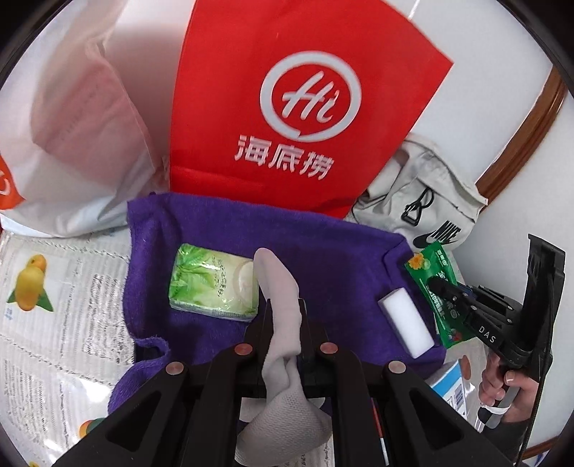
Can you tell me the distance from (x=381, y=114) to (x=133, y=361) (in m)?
0.306

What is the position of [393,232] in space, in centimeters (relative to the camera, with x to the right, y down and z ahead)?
(16.8, -2.5, 30.6)

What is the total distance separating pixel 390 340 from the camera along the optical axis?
0.759 ft

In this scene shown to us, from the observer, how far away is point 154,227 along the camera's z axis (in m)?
0.170

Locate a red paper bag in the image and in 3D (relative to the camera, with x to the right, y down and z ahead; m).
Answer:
[305,119], at (0.019, -0.111, 0.164)

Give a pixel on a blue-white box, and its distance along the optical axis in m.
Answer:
[448, 384], 0.159 m

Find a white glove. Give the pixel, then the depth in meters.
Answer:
(278, 287), 0.111 meters

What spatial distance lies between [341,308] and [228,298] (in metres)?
0.130

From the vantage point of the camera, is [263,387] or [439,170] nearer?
[263,387]

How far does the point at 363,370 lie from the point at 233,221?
0.187 m

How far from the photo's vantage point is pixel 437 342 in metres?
0.220

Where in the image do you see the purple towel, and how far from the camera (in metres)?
(323, 252), 0.270 metres

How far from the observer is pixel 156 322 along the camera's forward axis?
14.2 cm

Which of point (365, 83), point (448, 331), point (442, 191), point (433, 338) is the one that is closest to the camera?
point (365, 83)

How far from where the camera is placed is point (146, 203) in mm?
167

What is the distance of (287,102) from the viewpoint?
0.495 ft

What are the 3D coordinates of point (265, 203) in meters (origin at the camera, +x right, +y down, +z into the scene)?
(-0.021, -0.052, 0.243)

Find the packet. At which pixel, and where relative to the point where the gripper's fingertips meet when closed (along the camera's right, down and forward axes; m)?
(426, 270), offset (0.168, -0.011, 0.088)

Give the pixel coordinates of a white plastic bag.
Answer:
(72, 126)

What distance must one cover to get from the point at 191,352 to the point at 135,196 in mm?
158

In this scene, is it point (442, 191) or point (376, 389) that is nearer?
point (376, 389)

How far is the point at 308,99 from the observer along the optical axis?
5.89 inches

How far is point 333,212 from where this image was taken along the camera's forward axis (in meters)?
0.271
